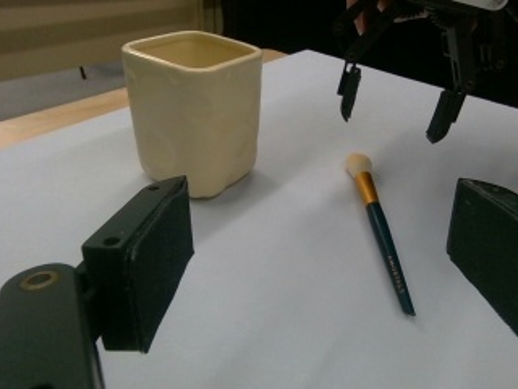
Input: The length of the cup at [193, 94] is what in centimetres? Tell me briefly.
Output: Roughly 14.0 centimetres at its longest.
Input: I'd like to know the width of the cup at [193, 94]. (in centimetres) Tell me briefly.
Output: About 9.7 centimetres.
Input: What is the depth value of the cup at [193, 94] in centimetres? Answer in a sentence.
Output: That's 23.2 centimetres.
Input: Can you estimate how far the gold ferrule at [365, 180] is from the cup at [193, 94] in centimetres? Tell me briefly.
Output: roughly 16.9 centimetres
